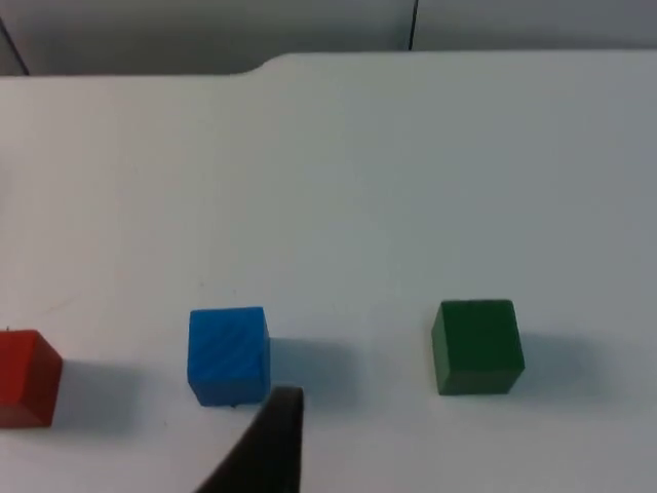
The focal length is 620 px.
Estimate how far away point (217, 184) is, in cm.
54.5
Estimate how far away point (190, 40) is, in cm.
65.2
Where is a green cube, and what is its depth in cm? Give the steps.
Pixel: (475, 338)
Endpoints: (477, 300), (479, 393)
Size in pixels = sqrt((479 - 477)^2 + (393 - 300)^2) = 93 px
Physical size: about 6.6 cm
Depth = focal length * physical size / size in pixels = 620 * 6.6 / 93 = 44.0 cm
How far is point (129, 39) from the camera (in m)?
0.650
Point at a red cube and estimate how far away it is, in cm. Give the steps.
Pixel: (31, 365)
Endpoints: (31, 330), (31, 426)
Size in pixels = 426 - 330 = 96 px
Physical size: about 6.6 cm
Depth = focal length * physical size / size in pixels = 620 * 6.6 / 96 = 42.6 cm
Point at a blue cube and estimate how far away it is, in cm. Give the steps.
Pixel: (229, 339)
Endpoints: (228, 309), (228, 405)
Size in pixels = 405 - 309 = 96 px
Physical size: about 6.8 cm
Depth = focal length * physical size / size in pixels = 620 * 6.8 / 96 = 43.9 cm
